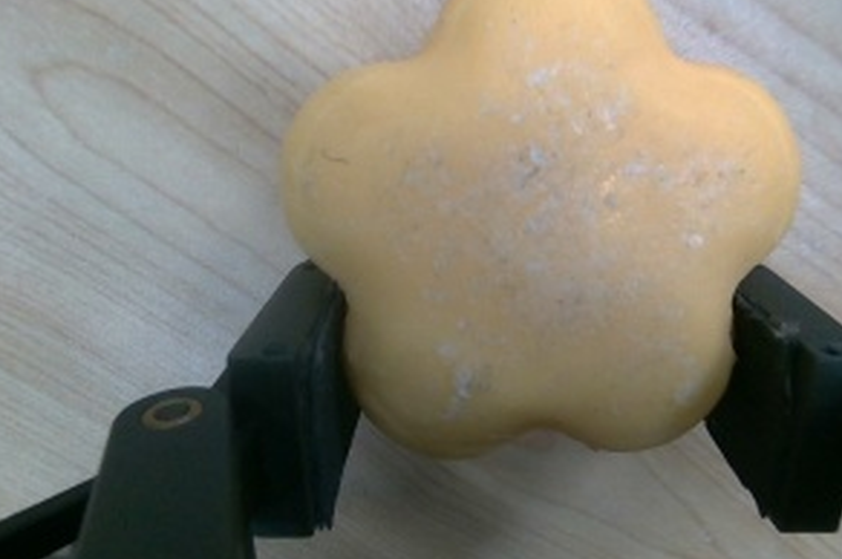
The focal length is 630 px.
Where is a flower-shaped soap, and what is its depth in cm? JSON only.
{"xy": [543, 174], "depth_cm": 6.7}
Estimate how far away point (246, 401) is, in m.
0.066
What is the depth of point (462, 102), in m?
0.066
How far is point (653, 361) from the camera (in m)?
0.072
